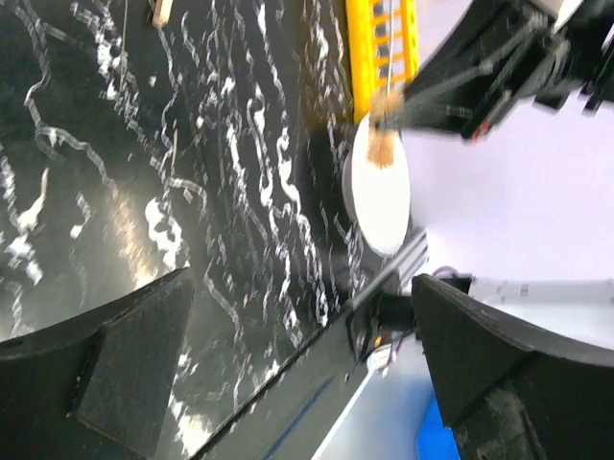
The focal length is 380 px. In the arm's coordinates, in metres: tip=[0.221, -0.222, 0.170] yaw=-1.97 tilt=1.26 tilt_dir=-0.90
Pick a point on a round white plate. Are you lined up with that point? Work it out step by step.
Round white plate: at (380, 191)
Where the gripper would land if lowered vertically: (93, 278)
Gap right in the picture ≈ 0.406 m
Gap up in the picture ≈ 0.136 m
Picture right, in the arm's axes = (cos(yaw), sin(yaw)) = (cos(-1.97), sin(-1.97)) = (-0.389, -0.921)
Picture up, in the arm's axes = (-sin(yaw), cos(yaw)) = (0.921, -0.389)
Move = gap right × picture right + gap up × picture up = 0.406 × (-0.389, -0.921) + 0.136 × (0.921, -0.389) = (-0.033, -0.427) m
Goal = tip + move = (0.221, -0.222) + (-0.033, -0.427) = (0.188, -0.649) m
Distance to move = √((-0.033)² + (-0.427)²) = 0.428 m
Lined up (within 0.02 m)? 0.428 ≥ 0.02, so no
